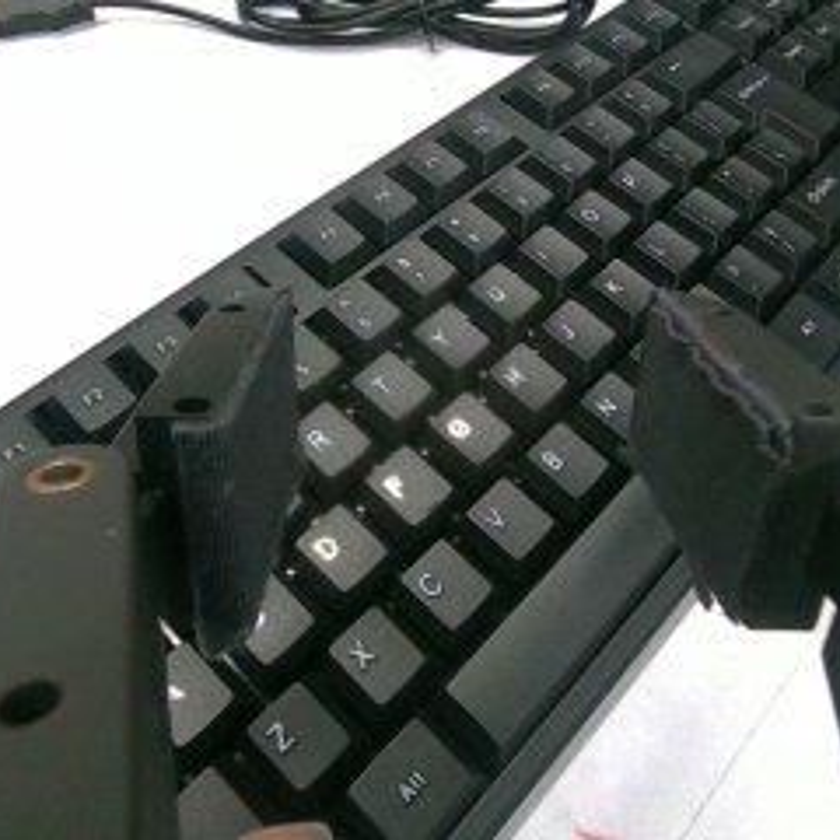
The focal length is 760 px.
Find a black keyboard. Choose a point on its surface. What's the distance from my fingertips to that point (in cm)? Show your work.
Where the fingertips would meet: at (450, 387), depth ~ 10.8 cm
Black keyboard: at (754, 152), depth ~ 21.4 cm
Forward = object depth - fingertip depth = 21.4 - 10.8 = 10.6 cm
Right of the fingertips ~ 9.1 cm
Down from the fingertips ~ -7.1 cm
Total distance = sqrt(forward**2 + right**2 + down**2) = sqrt(10.6**2 + 9.1**2 + (-7.1)**2) = 15.7 cm
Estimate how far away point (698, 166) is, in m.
0.208
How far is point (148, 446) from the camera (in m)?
0.080
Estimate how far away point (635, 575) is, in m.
0.150
